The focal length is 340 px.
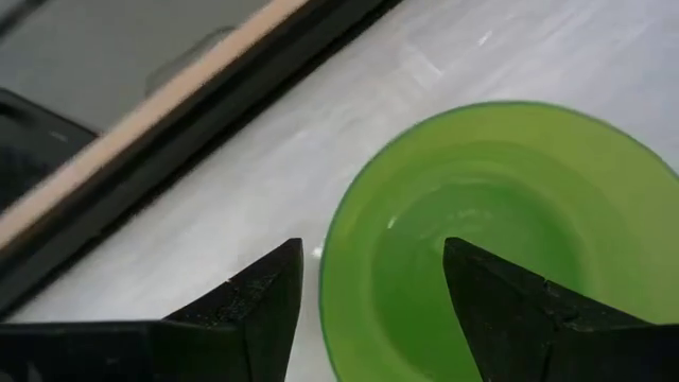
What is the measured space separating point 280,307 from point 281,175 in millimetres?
54

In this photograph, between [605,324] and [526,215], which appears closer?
[605,324]

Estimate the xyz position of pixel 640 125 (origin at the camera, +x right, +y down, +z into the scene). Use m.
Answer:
(0.107, -0.025, 0.122)

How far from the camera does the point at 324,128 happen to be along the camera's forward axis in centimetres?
12.3

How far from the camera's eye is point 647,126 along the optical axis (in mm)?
122

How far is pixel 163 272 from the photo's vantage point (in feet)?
0.411

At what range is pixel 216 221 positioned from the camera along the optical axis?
0.406ft

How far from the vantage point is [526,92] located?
12.5cm

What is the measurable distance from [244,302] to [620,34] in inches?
6.16

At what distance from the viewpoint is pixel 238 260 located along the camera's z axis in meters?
0.122

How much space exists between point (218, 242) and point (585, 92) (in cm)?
14.4

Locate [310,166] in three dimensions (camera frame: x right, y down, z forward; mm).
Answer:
(-12, -10, 122)

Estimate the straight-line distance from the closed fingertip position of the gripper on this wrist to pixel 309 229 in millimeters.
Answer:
26

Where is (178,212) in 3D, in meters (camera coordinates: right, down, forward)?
(-0.060, 0.007, 0.126)

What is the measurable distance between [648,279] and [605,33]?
0.291 feet

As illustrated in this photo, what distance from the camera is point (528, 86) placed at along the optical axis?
4.94 inches

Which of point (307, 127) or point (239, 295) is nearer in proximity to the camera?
point (239, 295)

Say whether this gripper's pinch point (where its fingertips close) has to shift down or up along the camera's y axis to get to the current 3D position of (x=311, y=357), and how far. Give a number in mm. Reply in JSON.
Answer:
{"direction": "down", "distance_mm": 38}

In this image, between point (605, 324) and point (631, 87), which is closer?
point (605, 324)

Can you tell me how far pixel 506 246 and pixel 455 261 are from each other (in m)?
0.044

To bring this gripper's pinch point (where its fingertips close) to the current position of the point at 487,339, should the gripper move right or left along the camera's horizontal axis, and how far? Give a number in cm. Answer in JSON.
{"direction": "right", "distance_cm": 2.4}

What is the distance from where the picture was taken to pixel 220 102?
111 mm

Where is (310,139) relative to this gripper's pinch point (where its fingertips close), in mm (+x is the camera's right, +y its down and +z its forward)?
(-22, -38, 13)

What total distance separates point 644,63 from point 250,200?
0.496 feet

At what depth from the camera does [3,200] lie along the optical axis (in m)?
0.131
